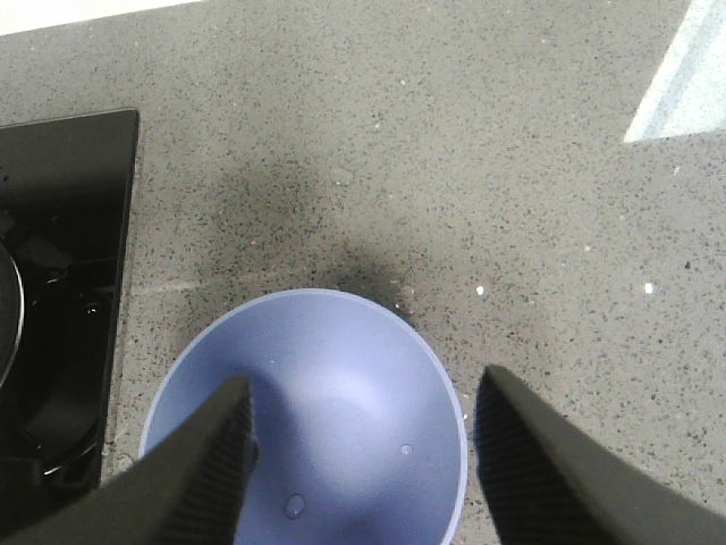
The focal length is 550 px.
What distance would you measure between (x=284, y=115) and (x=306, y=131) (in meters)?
0.02

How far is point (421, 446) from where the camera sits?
0.27m

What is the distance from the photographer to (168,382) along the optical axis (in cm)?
26.6

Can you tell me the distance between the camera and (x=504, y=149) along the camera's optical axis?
37.6 centimetres

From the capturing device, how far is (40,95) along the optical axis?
1.482 ft

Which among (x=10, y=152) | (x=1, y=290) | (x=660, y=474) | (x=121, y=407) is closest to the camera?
(x=660, y=474)

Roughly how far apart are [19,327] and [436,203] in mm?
280

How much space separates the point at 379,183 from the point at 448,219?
0.06 m

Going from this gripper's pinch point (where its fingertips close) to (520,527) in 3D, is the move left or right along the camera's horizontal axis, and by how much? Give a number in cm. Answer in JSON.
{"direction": "right", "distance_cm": 2.4}

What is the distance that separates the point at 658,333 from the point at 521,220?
0.10m

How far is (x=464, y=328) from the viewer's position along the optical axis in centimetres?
33.1

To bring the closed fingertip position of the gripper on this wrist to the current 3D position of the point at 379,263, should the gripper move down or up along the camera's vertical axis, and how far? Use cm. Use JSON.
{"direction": "up", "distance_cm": 3.0}

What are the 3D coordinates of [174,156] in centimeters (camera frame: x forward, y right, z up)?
(41.1, -14.2, 7.7)

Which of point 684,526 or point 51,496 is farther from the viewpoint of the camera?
point 51,496

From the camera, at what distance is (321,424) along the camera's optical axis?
12.13 inches

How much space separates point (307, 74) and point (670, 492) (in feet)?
1.31

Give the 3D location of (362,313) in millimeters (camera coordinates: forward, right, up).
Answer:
(273, -2, -26)

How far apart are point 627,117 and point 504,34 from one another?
0.360 feet

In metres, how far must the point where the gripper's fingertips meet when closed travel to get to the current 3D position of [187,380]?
0.18

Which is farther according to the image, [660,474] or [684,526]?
[660,474]

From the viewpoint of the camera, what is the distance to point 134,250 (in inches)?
15.13

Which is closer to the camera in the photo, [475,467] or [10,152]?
[475,467]

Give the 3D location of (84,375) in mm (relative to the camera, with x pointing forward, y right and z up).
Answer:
(349, -176, -71)

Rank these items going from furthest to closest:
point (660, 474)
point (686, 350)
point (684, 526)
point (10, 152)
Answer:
point (10, 152), point (686, 350), point (660, 474), point (684, 526)

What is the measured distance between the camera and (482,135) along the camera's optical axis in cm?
38.2

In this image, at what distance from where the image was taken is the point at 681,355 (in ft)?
1.01

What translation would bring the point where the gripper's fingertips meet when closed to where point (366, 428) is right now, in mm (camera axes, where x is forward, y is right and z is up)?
(183, -1, -59)
